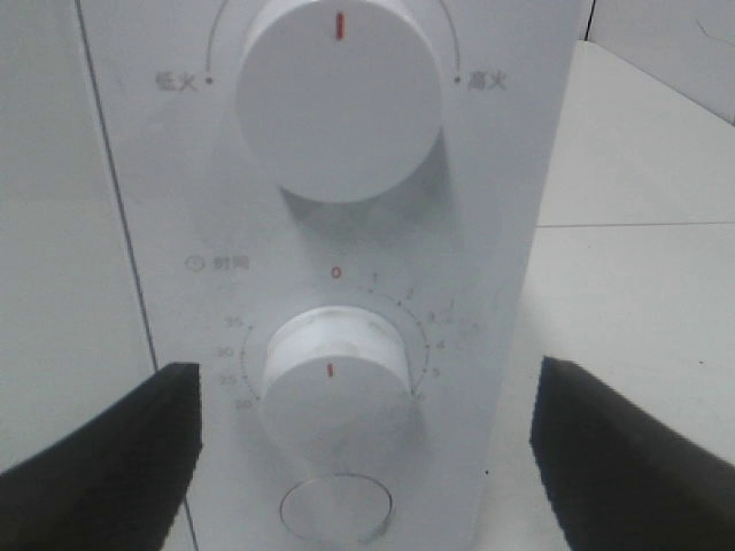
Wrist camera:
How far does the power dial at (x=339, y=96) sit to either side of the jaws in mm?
left: 5
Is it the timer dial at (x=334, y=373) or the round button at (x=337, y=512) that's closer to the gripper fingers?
timer dial
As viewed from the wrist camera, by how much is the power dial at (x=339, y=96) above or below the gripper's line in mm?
up: 62
